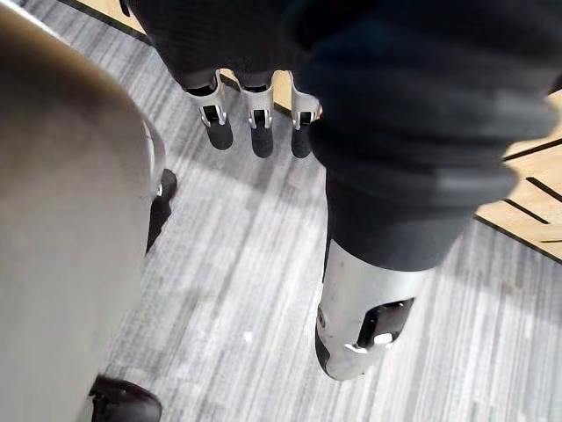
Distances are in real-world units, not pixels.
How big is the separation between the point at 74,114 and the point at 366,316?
138mm

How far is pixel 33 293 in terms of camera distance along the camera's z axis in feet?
0.328

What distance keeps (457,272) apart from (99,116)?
903 millimetres

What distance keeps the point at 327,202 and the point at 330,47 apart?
0.040 meters

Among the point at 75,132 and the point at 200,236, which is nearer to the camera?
the point at 75,132

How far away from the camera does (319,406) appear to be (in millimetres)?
614

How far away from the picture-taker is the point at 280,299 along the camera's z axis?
2.016 ft

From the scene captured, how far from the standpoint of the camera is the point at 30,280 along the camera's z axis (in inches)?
3.86

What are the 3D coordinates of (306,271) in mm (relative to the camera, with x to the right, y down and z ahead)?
(44, 124, 639)

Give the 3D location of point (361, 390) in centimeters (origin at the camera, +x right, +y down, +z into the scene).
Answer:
(17.8, 41.7, 65.1)

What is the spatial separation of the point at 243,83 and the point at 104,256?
4.50 inches

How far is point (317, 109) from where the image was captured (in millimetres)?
147

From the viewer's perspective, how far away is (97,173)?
0.123 metres

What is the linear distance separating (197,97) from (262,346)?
1.900 ft

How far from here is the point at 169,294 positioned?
1.815 ft

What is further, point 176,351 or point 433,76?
point 176,351

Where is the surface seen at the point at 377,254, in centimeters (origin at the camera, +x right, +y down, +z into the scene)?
(2.4, 0.9, 7.2)

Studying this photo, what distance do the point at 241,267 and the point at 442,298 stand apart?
578 mm

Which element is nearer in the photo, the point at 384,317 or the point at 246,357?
the point at 384,317

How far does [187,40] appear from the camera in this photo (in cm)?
7.7

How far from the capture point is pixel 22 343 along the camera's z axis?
0.098 m

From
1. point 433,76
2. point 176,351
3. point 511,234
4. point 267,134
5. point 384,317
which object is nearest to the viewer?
point 433,76

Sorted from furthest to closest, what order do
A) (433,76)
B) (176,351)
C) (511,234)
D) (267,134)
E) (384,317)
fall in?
(511,234) > (176,351) > (267,134) > (384,317) > (433,76)
